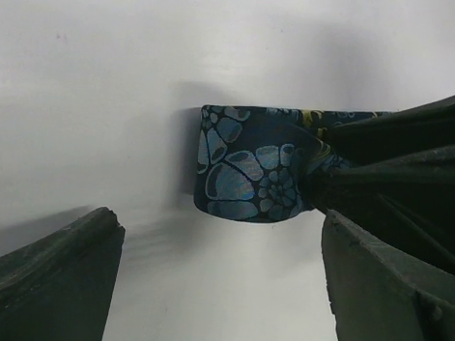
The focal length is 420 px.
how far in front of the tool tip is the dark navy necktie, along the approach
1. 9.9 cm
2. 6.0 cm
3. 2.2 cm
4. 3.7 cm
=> 4. 3.7 cm
